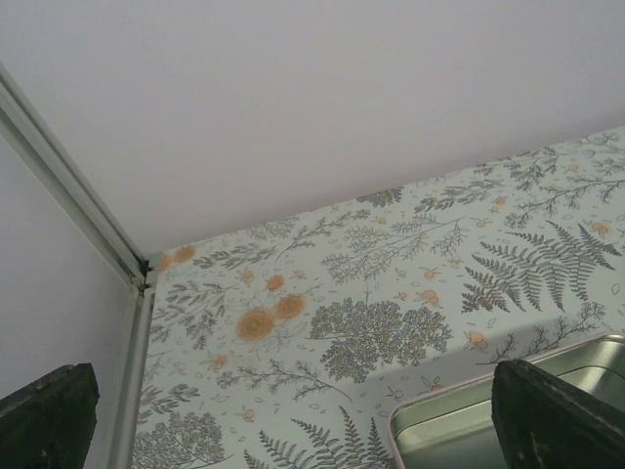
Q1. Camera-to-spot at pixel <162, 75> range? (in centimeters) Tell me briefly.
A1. Close to 41.6 centimetres.

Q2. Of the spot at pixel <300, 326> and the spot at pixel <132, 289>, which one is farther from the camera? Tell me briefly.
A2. The spot at pixel <132, 289> is the farther one.

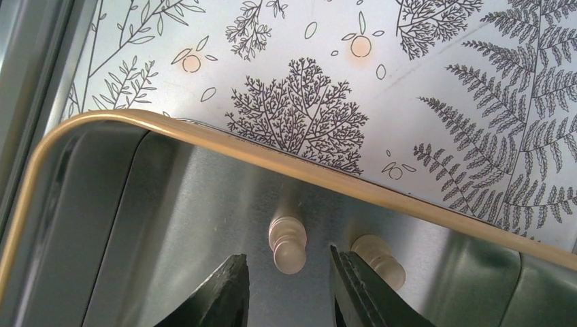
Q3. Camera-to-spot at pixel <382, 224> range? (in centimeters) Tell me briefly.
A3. Close to 13.0 centimetres.

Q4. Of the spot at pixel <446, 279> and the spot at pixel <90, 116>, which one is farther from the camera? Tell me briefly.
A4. The spot at pixel <446, 279> is the farther one.

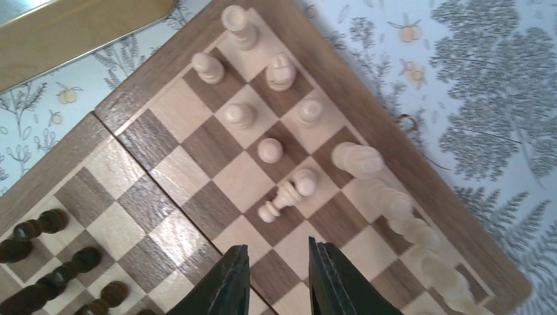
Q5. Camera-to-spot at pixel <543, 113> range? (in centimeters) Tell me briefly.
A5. Close to 20.4 centimetres.

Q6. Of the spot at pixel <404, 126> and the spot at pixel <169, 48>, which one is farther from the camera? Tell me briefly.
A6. The spot at pixel <404, 126> is the farther one.

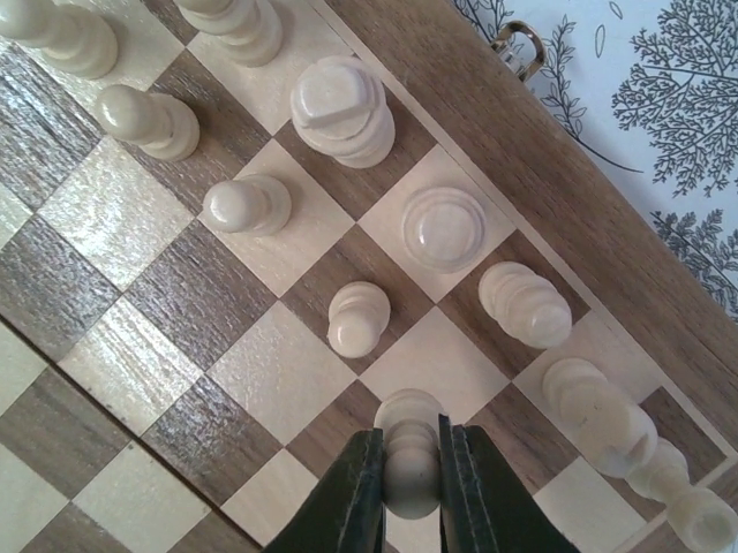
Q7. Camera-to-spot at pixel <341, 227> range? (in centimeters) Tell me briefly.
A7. Close to 13.2 centimetres.

